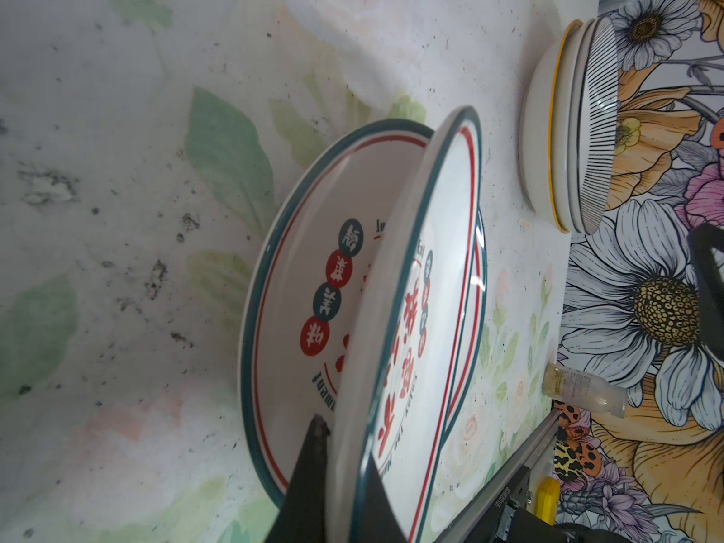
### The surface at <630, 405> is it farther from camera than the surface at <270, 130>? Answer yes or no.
yes

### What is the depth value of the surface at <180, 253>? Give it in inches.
roughly 4.1 inches

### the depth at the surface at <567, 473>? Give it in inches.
roughly 25.3 inches

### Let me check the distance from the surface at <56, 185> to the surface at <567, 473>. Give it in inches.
roughly 33.0 inches

